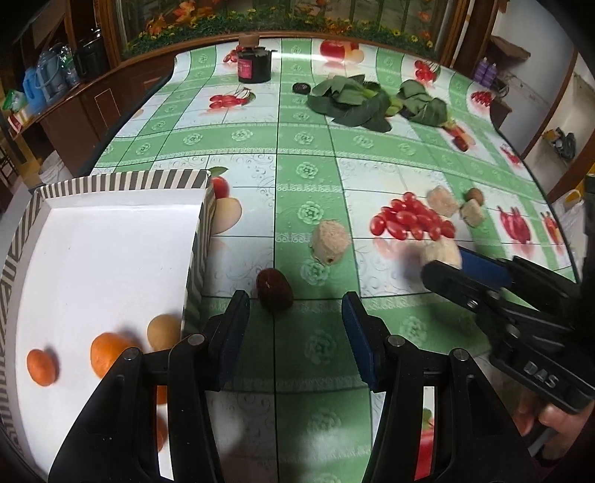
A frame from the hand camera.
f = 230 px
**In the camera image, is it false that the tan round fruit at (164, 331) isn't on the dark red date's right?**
No.

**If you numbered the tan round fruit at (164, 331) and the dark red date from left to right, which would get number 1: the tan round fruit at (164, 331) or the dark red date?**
The tan round fruit.

